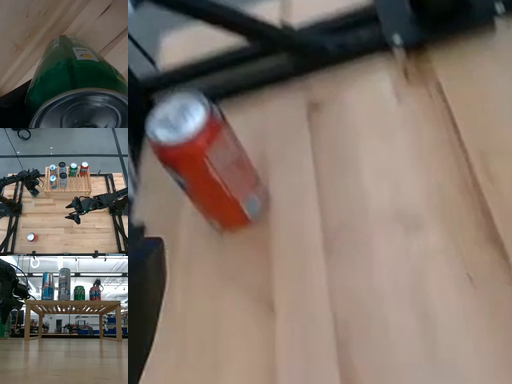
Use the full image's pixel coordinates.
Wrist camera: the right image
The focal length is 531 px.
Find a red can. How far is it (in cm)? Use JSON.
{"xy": [207, 160], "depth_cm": 42.2}
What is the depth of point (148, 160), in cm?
59.6
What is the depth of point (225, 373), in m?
0.41
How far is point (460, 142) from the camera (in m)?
0.48
